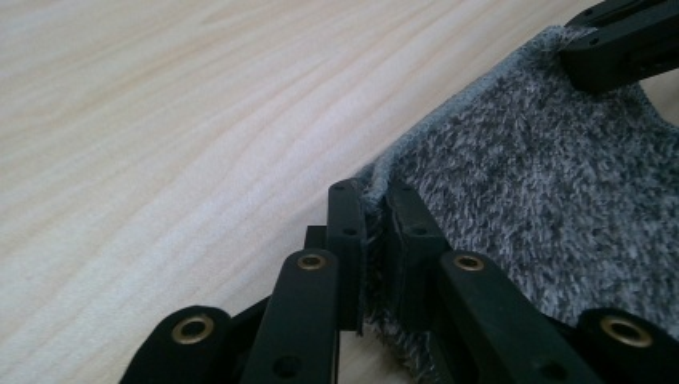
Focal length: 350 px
Which is nearer in depth, the point at 484,50 or the point at 303,255?
a. the point at 303,255 b. the point at 484,50
a. the point at 303,255
Taking 0.1 m as the threshold, is the point at 447,55 beyond it from the camera?
a. No b. Yes
b. Yes
How far from the camera would you say the point at 343,144 is?
a. 0.14 m b. 0.10 m c. 0.07 m
a. 0.14 m
Depth estimate for the point at 127,176, please.
a. 0.08 m b. 0.13 m
b. 0.13 m
Tell me whether the point at 598,237 is closer to the camera than the point at 189,16.
a. No b. Yes
b. Yes
Give an estimate of the distance between the point at 189,16 and the point at 598,237.
a. 0.19 m b. 0.04 m c. 0.09 m
a. 0.19 m
